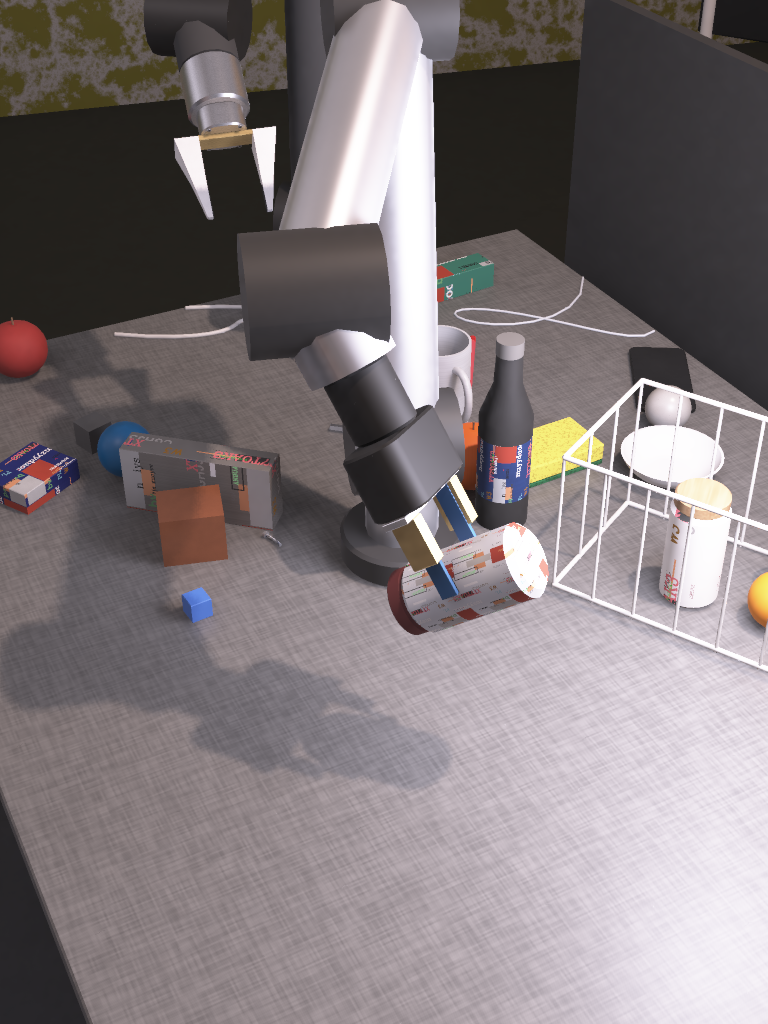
From the viewpoint, the spot at (x=677, y=38) is farther than the bottle at pixel (x=504, y=440) by approximately thirty-nine centimetres.
Relative to the camera, the block at pixel (x=197, y=605) sits at a depth of one hundred forty-four centimetres.
The depth of the spot at (x=204, y=733) is one hundred thirty-two centimetres.
Seen from the camera, of the spot at (x=311, y=19) and the spot at (x=433, y=362) the further one is the spot at (x=311, y=19).
From the viewpoint of this photo, the spot at (x=105, y=450) is one hundred sixty-two centimetres away.
The depth of the spot at (x=698, y=254) is one hundred ninety-eight centimetres.
